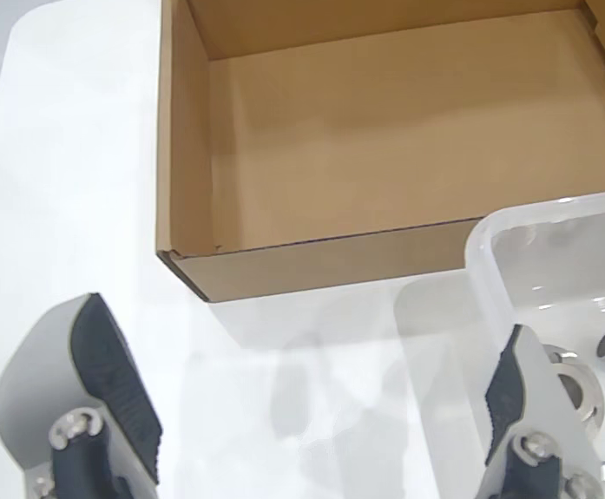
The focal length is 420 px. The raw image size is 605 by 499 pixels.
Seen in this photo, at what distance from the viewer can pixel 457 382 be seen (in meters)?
0.216

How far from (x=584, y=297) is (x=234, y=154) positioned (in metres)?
0.231

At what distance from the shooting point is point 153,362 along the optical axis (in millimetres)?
235

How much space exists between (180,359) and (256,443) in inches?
2.62

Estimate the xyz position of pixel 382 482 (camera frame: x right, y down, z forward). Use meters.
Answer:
(0.041, 0.117, 0.195)

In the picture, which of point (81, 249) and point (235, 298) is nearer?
point (235, 298)

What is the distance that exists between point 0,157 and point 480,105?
14.00 inches

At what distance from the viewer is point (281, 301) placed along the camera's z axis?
246 mm

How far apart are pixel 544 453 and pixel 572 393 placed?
154 mm

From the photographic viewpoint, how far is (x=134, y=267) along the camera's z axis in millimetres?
265

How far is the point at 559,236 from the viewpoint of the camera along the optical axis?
16.4 centimetres

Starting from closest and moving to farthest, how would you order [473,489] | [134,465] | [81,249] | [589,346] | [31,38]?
[134,465]
[473,489]
[589,346]
[81,249]
[31,38]

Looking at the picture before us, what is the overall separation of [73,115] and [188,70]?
0.404ft

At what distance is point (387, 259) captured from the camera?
0.219 meters

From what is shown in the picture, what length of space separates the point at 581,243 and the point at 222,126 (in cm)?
23.3

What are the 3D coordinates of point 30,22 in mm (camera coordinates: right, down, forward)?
(-250, -210, 390)

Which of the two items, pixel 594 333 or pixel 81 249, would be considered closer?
pixel 594 333

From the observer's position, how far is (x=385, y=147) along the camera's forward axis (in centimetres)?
29.0

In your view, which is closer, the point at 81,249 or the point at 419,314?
the point at 419,314

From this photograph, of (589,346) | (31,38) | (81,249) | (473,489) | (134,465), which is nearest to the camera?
(134,465)

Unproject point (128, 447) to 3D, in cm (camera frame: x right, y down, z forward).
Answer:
(-3.9, 4.3, 8.5)

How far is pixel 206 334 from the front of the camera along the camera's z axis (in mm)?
240

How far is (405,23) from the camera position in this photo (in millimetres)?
333
